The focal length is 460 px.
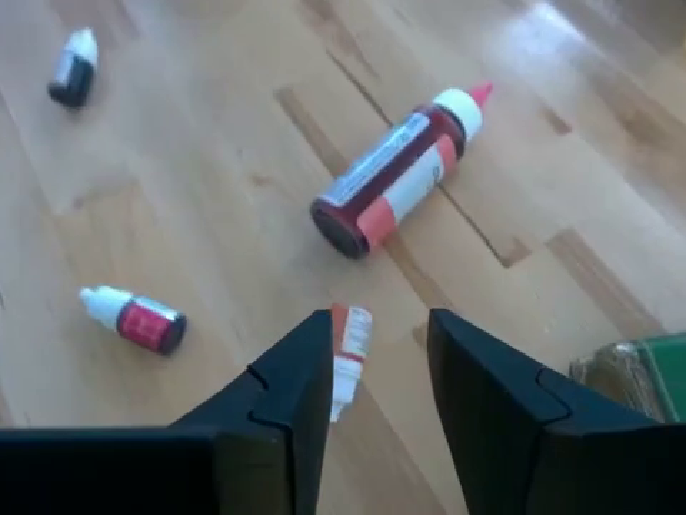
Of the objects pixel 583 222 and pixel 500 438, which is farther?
pixel 583 222

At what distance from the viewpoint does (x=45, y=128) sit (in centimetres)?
25.2

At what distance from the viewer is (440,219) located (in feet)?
0.76

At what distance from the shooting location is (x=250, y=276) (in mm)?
220

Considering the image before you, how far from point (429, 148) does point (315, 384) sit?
159 millimetres

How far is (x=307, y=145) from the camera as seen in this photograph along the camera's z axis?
0.25 metres

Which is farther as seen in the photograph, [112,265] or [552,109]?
[552,109]

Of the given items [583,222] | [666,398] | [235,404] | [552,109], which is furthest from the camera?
[552,109]

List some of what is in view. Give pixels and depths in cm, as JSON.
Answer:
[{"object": "tiny white-capped bottle", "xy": [348, 351], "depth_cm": 19.3}, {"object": "small red bottle", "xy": [137, 321], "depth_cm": 19.3}]

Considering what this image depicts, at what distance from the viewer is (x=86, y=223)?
0.23 meters

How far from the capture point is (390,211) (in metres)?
0.20

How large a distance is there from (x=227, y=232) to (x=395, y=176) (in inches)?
3.40

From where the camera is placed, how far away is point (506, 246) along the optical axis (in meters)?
0.23

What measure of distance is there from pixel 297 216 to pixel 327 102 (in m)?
0.07

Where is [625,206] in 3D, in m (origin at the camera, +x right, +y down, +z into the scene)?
(0.145, -0.026, 0.235)

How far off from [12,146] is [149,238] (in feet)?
0.32

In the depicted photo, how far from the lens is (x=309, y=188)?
0.24 meters

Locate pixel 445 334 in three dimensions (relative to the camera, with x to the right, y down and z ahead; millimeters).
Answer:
(20, 15, 91)
